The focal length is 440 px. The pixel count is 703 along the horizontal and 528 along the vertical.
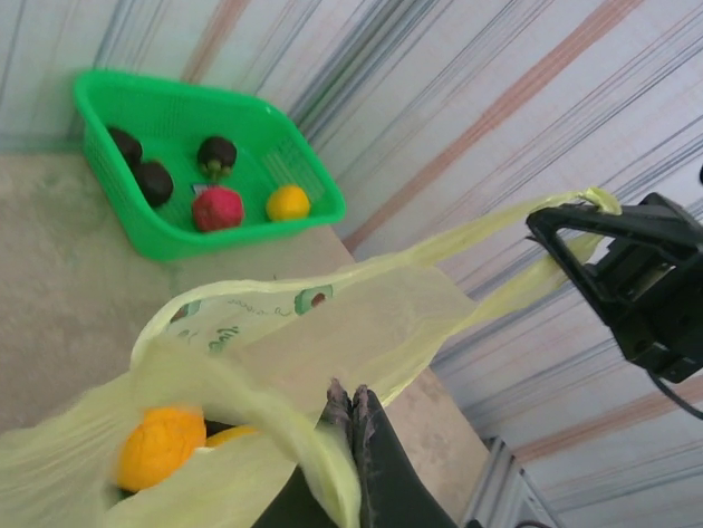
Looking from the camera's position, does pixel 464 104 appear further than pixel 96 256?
Yes

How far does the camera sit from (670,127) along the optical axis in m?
0.616

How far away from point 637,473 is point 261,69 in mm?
919

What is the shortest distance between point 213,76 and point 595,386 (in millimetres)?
797

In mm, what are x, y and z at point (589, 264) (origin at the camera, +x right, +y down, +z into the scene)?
(142, 0, 259)

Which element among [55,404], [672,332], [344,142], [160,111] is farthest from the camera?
[344,142]

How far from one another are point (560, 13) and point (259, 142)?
525mm

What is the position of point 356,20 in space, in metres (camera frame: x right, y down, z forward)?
(0.009, -0.422, 0.746)

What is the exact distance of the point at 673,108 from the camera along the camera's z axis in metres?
0.610

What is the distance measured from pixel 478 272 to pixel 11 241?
0.681m

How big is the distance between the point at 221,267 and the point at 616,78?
0.635m

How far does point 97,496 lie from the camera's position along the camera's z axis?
1.013 feet

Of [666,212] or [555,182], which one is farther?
[555,182]

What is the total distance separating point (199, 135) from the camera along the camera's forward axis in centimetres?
69.9

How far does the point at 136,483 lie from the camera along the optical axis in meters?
0.303

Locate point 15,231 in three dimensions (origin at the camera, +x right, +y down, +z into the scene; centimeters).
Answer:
(-34.9, -3.4, 44.1)

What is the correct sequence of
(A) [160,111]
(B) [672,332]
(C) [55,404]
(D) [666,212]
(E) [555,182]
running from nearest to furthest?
(B) [672,332] < (D) [666,212] < (C) [55,404] < (A) [160,111] < (E) [555,182]

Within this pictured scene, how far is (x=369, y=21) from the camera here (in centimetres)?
76.4

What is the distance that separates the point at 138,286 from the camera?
503 millimetres

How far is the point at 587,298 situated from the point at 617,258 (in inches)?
1.18

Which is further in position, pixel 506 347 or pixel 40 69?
pixel 506 347

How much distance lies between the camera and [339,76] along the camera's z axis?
0.827 meters

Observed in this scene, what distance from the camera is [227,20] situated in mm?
580
